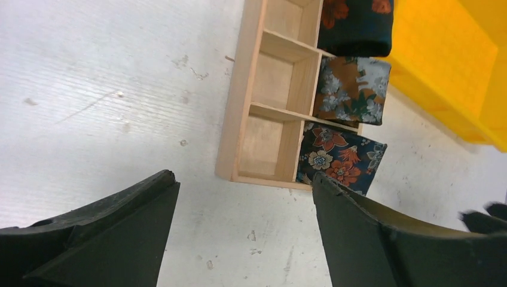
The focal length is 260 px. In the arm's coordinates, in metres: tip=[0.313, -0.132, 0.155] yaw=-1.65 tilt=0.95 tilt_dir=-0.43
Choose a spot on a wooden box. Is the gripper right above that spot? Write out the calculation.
Wooden box: at (275, 73)
Spot straight below the gripper: (188, 159)
Offset right in the picture ≈ 0.104 m
Offset up in the picture ≈ 0.106 m
Picture right, in the arm's axes = (cos(yaw), sin(yaw)) = (cos(-1.65), sin(-1.65)) = (-0.079, -0.997)
Picture up, in the arm's axes = (-sin(yaw), cos(yaw)) = (0.997, -0.079)
Move = offset right · picture right + offset up · picture up = 0.104 · (-0.079, -0.997) + 0.106 · (0.997, -0.079) = (0.097, -0.112) m
Target = tip + move = (0.313, -0.132) + (0.097, -0.112) = (0.410, -0.244) m
Length of the move = √(0.097² + (-0.112)²) = 0.148 m
Lined up (within 0.02 m)? 0.148 ≥ 0.02, so no
